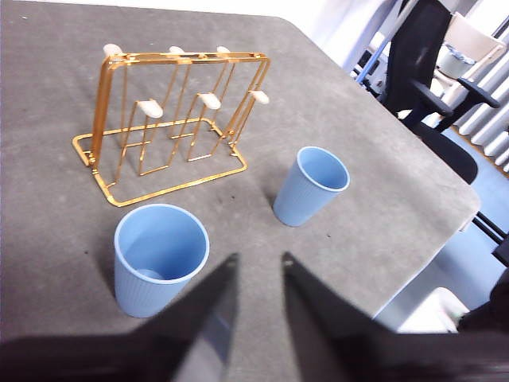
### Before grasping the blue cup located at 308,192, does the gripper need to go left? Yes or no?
no

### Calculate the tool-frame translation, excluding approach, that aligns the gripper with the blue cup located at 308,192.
2.5 inches right, then 3.9 inches down

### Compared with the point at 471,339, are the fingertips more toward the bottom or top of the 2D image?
top

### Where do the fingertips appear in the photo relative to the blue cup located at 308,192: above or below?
below

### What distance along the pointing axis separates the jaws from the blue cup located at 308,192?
13.1 inches

